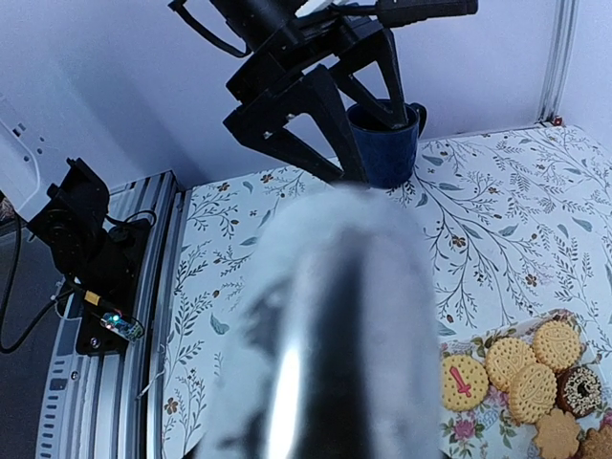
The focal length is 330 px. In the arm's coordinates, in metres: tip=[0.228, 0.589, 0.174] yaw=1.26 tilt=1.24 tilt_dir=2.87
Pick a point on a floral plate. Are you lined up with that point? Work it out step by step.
Floral plate: at (483, 432)
Where the gripper would land if it went straight down: (341, 449)
Offset right in the picture ≈ 0.109 m
Offset up in the picture ≈ -0.006 m (measured in the arm's xy plane; from this camera angle, the point appears above the landing spot)
Picture right, in the arm's axes = (cos(yaw), sin(yaw)) = (cos(1.26), sin(1.26)) = (0.306, 0.952)
Picture up, in the arm's axes = (-sin(yaw), cos(yaw)) = (-0.952, 0.306)
Move = offset right × picture right + offset up × picture up = 0.109 × (0.306, 0.952) + (-0.006) × (-0.952, 0.306) = (0.039, 0.102) m
Goal = tip + move = (0.228, 0.589) + (0.039, 0.102) = (0.267, 0.691) m
Length of the move = √(0.039² + 0.102²) = 0.109 m
Lined up (within 0.02 m)? 0.109 ≥ 0.02, so no
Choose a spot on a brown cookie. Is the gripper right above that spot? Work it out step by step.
Brown cookie: at (556, 439)
Where the gripper would land if it went straight down: (341, 449)
Offset right in the picture ≈ 0.163 m
Offset up in the picture ≈ -0.031 m (measured in the arm's xy plane; from this camera angle, the point appears above the landing spot)
Picture right, in the arm's axes = (cos(yaw), sin(yaw)) = (cos(1.26), sin(1.26)) = (0.306, 0.952)
Picture up, in the arm's axes = (-sin(yaw), cos(yaw)) = (-0.952, 0.306)
Move = offset right × picture right + offset up × picture up = 0.163 × (0.306, 0.952) + (-0.031) × (-0.952, 0.306) = (0.079, 0.146) m
Goal = tip + move = (0.228, 0.589) + (0.079, 0.146) = (0.307, 0.735) m
Length of the move = √(0.079² + 0.146²) = 0.166 m
Lined up (within 0.02 m)? 0.166 ≥ 0.02, so no
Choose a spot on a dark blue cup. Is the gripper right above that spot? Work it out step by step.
Dark blue cup: at (387, 150)
Where the gripper would land if it went straight down: (341, 449)
Offset right in the picture ≈ 0.080 m
Offset up in the picture ≈ 0.280 m
Picture right, in the arm's axes = (cos(yaw), sin(yaw)) = (cos(1.26), sin(1.26)) = (0.306, 0.952)
Picture up, in the arm's axes = (-sin(yaw), cos(yaw)) = (-0.952, 0.306)
Move = offset right × picture right + offset up × picture up = 0.080 × (0.306, 0.952) + 0.280 × (-0.952, 0.306) = (-0.242, 0.162) m
Goal = tip + move = (0.228, 0.589) + (-0.242, 0.162) = (-0.014, 0.751) m
Length of the move = √((-0.242)² + 0.162²) = 0.291 m
Lined up (within 0.02 m)? 0.291 ≥ 0.02, so no
